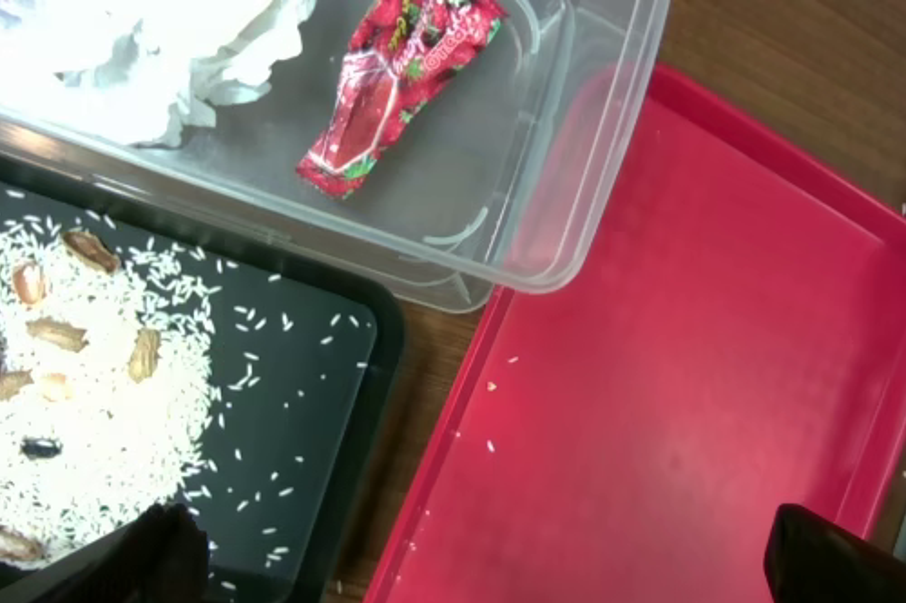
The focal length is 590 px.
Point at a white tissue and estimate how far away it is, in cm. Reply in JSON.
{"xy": [120, 69], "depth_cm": 25.2}
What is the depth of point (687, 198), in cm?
35.0
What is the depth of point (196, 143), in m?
0.28
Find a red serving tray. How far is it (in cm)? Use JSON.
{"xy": [689, 392], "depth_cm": 35.6}
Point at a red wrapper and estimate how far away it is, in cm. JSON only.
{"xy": [419, 37], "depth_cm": 29.0}
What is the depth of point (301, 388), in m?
0.29
